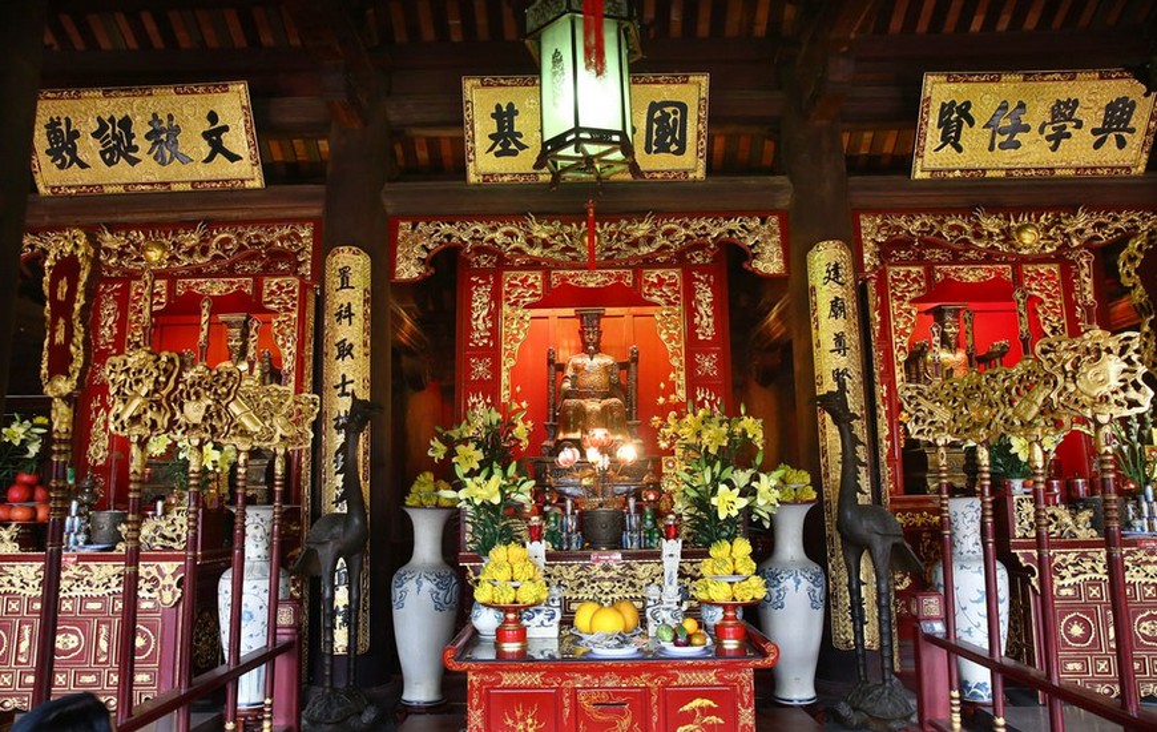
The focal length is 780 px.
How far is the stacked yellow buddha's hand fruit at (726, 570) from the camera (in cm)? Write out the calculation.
Endpoints: (693, 586), (766, 586)
Actual span ≈ 28.3 cm
Span in pixels = 766 - 693 = 73 px
Depth = focal length × actual span / span in pixels = 780 × 28.3 / 73 = 302.4 cm
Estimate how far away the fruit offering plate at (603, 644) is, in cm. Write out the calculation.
Endpoints: (573, 642), (645, 645)
Actual span ≈ 26.5 cm
Span in pixels = √((645 - 573)² + (645 - 642)²) = 72 px
Depth = focal length × actual span / span in pixels = 780 × 26.5 / 72 = 287.1 cm
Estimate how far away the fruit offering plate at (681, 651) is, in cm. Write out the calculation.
Endpoints: (654, 649), (714, 649)
Actual span ≈ 21.6 cm
Span in pixels = 714 - 654 = 60 px
Depth = focal length × actual span / span in pixels = 780 × 21.6 / 60 = 280.8 cm
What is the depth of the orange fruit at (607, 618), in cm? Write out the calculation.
Endpoints: (590, 621), (625, 622)
Actual span ≈ 13.2 cm
Span in pixels = √((625 - 590)² + (622 - 621)²) = 35 px
Depth = focal length × actual span / span in pixels = 780 × 13.2 / 35 = 294.2 cm
